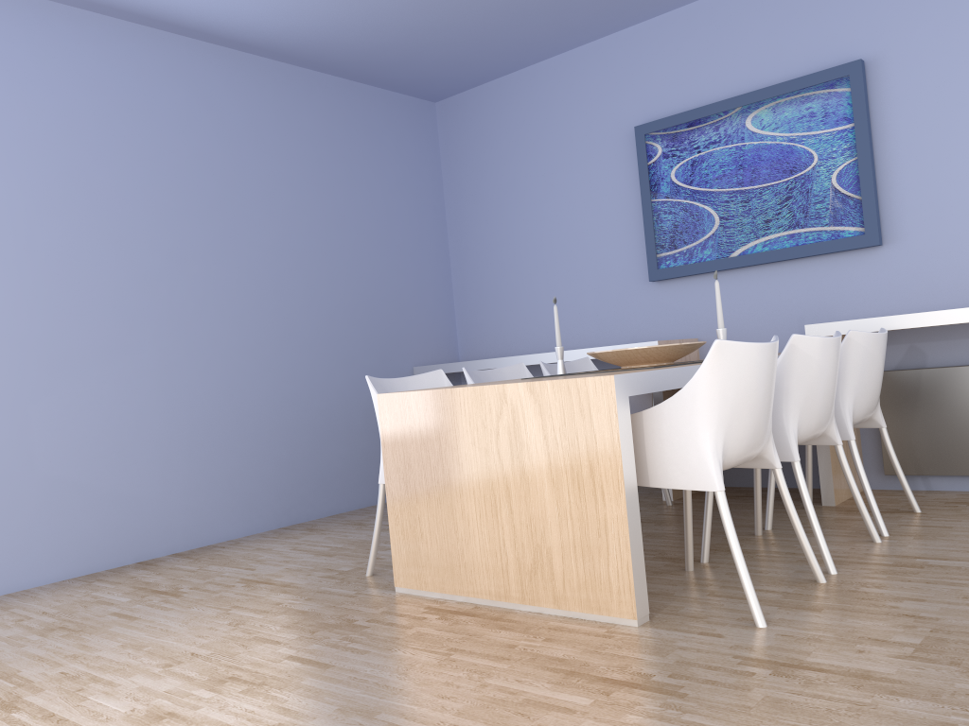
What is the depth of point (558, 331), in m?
3.671
